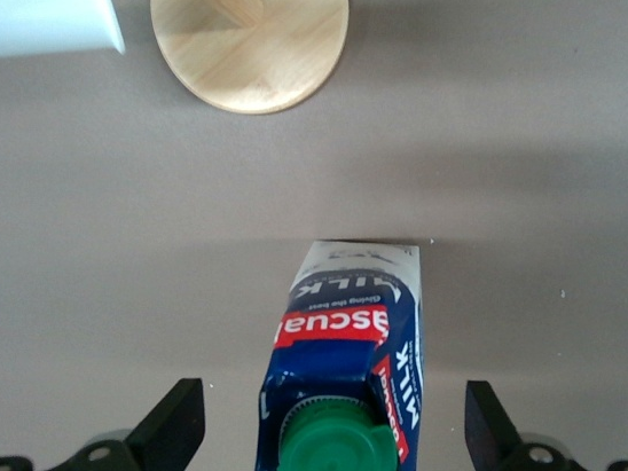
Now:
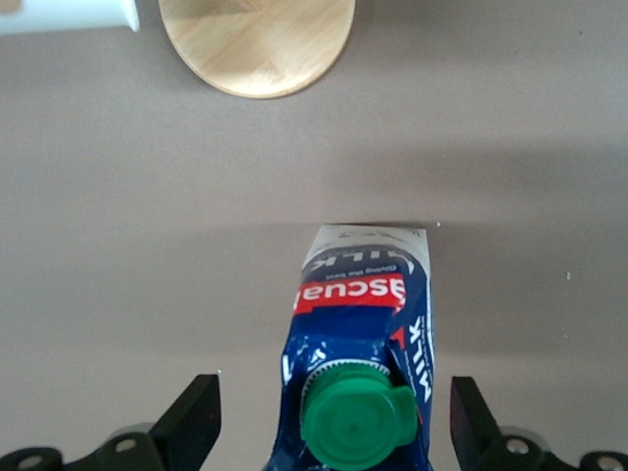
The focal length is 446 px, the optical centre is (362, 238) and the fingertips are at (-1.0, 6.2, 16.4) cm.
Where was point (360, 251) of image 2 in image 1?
[346, 277]
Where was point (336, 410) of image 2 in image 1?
[314, 449]
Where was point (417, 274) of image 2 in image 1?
[404, 300]
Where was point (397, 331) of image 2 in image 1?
[379, 363]
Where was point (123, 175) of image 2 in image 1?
[115, 189]
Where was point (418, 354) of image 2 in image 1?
[406, 380]
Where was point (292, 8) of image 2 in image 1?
[285, 24]
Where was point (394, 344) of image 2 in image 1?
[375, 379]
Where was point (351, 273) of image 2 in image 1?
[334, 303]
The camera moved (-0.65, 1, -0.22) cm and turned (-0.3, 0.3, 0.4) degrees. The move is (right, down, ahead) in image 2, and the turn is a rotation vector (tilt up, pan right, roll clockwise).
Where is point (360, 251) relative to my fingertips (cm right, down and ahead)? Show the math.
In image 1: (346, 277)
Lens distortion: small
Without the rotation = (346, 277) rotated by (0.3, -0.3, -0.4) degrees = (344, 275)
Shift in y = 275 - 251 = 24 px
Pixels from centre = 275 - 238 = 37 px
Depth = (focal length * move down - pixels from centre * move ahead) / shift = (446 * 1 - 37 * (-0.22)) / 24 = (446 - (-8.14)) / 24 = 454.14 / 24 = 18.9 cm
Right of the camera = (x - centre x) * depth / focal length = (360 - 362) * 18.9 / 446 = -0.1 cm
Down from the camera = (y - centre y) * depth / focal length = (251 - 238) * 18.9 / 446 = 0.6 cm
Offset = (right, down, depth) - fingertips = (-0.1, 0.6, 18.9) - (-1.0, 6.2, 16.4) = (0.9, -5.6, 2.5) cm
Would the fingertips close on that exact spot? no
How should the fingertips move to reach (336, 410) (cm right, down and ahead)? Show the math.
In image 1: (314, 449)
Lens distortion: small
Without the rotation = (314, 449) rotated by (0.3, -0.3, -0.4) degrees = (313, 447)
Shift in y = 447 - 410 = 37 px
Pixels from centre = 447 - 238 = 209 px
Depth = (focal length * move down - pixels from centre * move ahead) / shift = (446 * 1 - 209 * (-0.22)) / 37 = (446 - (-45.98)) / 37 = 491.98 / 37 = 13.3 cm
Right of the camera = (x - centre x) * depth / focal length = (336 - 362) * 13.3 / 446 = -0.8 cm
Down from the camera = (y - centre y) * depth / focal length = (410 - 238) * 13.3 / 446 = 5.1 cm
Offset = (right, down, depth) - fingertips = (-0.8, 5.1, 13.3) - (-1.0, 6.2, 16.4) = (0.2, -1.1, -3.1) cm
Would the fingertips close on that exact spot? maybe
